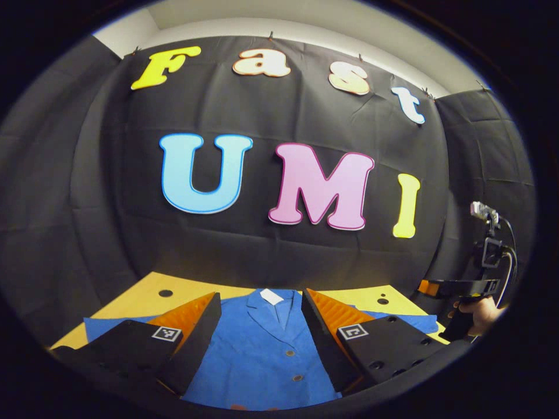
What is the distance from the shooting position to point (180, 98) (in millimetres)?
504

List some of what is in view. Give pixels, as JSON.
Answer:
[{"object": "square black-and-white marker", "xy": [353, 331]}, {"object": "small white neck tag", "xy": [271, 296]}, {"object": "blue button-front garment", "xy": [258, 355]}]

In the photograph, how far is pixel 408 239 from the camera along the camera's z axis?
28.14 inches

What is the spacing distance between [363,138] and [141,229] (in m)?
0.947

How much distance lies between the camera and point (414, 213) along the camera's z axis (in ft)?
2.251

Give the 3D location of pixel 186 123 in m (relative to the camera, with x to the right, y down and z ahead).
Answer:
(-0.315, -0.349, 0.530)

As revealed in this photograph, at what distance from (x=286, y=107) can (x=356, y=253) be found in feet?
2.226

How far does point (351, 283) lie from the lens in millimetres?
724

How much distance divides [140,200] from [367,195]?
858mm

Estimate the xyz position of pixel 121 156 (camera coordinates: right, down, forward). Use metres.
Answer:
(-0.610, -0.250, 0.509)

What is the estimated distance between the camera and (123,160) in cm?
51.4

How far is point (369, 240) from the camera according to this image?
68.4 cm

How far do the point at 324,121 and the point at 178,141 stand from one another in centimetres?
51.9

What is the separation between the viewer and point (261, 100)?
55.3 centimetres

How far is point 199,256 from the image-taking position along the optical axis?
62.8 centimetres
